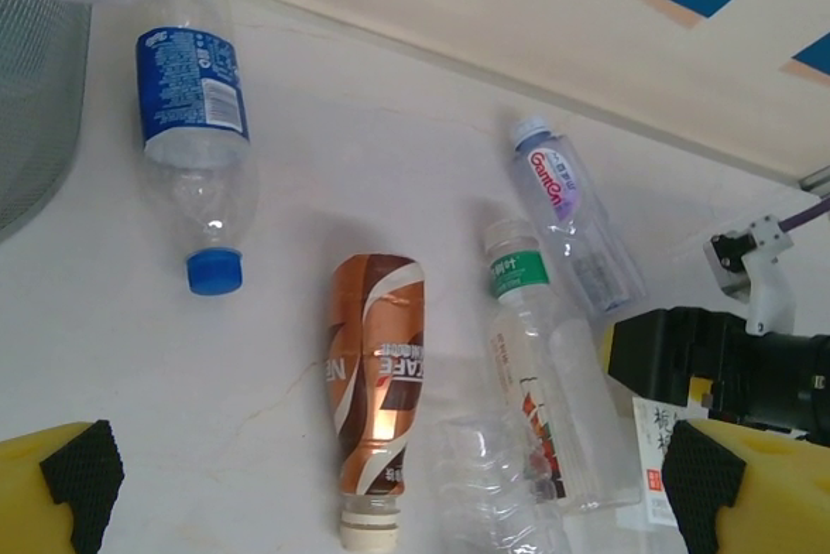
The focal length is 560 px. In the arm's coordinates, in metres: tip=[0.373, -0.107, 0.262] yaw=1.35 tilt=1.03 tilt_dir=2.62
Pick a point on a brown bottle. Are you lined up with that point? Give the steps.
Brown bottle: pixel (373, 366)
Where the gripper would land if it went straight down: (185, 517)
Offset right in the image ≈ 0.084 m
Offset up in the image ≈ 0.077 m
Image right, in the arm's axes = (cos(yaw), sin(yaw)) = (cos(1.35), sin(1.35)) = (0.219, 0.976)
Image up, in the arm's axes = (-sin(yaw), cos(yaw)) = (-0.976, 0.219)
Move = offset right × image right + offset up × image up = 0.084 × (0.219, 0.976) + 0.077 × (-0.976, 0.219) = (-0.057, 0.099) m
New position = tip + move = (0.373, -0.107) + (-0.057, 0.099) = (0.316, -0.008) m
Length of the move = √((-0.057)² + 0.099²) = 0.114 m
Lined up (within 0.02 m)? 0.114 ≥ 0.02, so no
